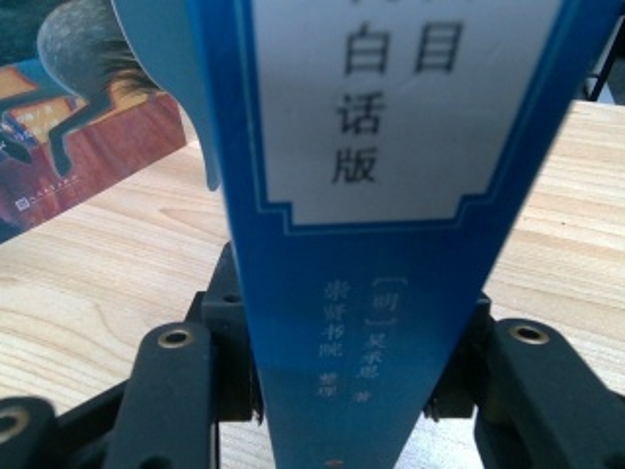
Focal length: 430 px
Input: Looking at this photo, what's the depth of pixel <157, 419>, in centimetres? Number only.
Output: 5.3
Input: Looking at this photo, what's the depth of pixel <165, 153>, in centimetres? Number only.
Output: 24.9
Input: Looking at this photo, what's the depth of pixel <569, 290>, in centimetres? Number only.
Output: 18.5
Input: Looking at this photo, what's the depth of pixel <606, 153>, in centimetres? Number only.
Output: 25.4
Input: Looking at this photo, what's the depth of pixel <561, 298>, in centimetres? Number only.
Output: 18.2
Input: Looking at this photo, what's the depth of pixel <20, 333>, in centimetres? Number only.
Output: 16.7
